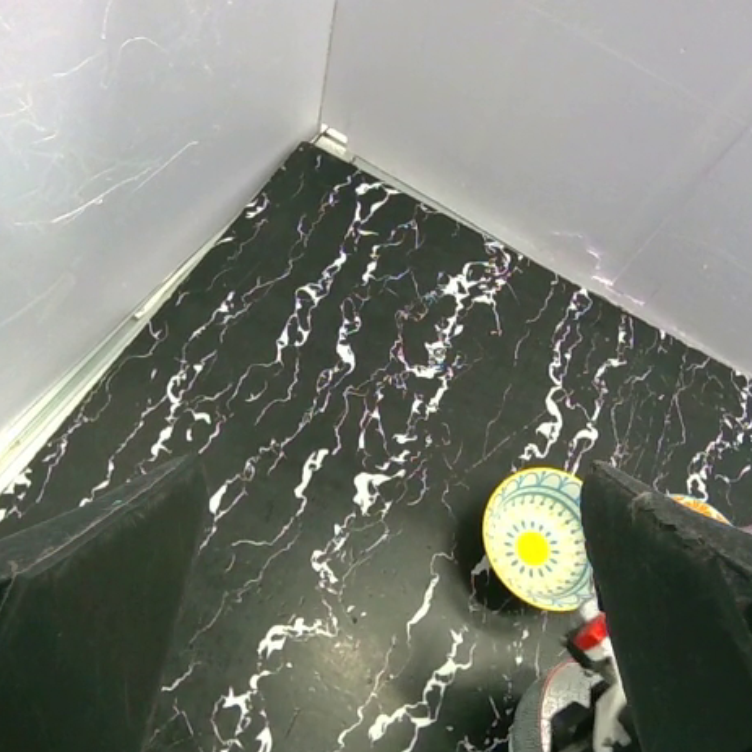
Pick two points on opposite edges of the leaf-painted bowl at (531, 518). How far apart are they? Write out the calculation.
Physical size ≈ 11.7 cm
Edges: (527, 470), (544, 609)
Size in the image = sqrt((544 - 527)^2 + (609 - 470)^2) = 140 px
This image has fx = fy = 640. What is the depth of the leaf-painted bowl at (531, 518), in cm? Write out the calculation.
Depth = focal length * physical size / size in the image = 640 * 11.7 / 140 = 53.5 cm
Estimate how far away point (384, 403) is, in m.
0.621
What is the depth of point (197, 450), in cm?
55.8
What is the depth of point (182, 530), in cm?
13.3
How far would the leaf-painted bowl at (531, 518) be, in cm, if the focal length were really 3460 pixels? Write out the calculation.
Depth = focal length * physical size / size in the image = 3460 * 11.7 / 140 = 289.2 cm
